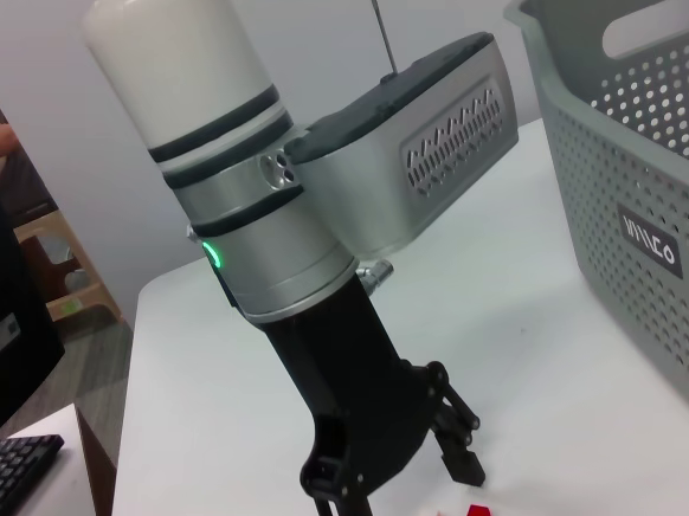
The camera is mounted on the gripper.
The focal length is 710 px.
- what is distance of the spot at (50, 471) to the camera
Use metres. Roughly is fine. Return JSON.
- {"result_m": 0.89}
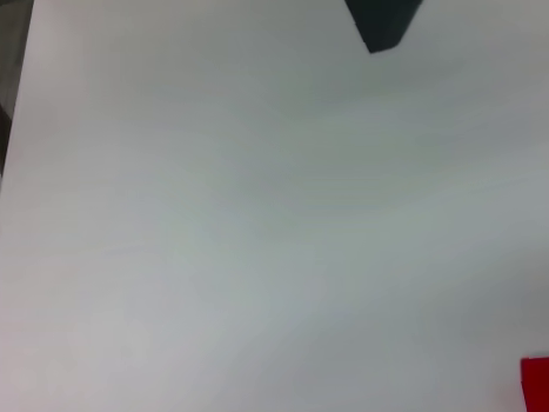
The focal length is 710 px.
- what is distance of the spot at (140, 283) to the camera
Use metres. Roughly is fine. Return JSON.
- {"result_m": 0.29}
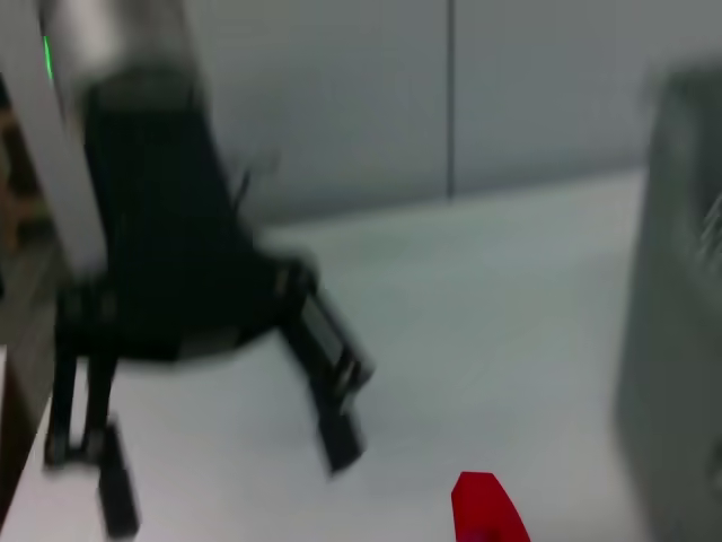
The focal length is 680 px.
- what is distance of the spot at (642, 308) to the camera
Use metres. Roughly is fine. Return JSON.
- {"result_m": 0.34}
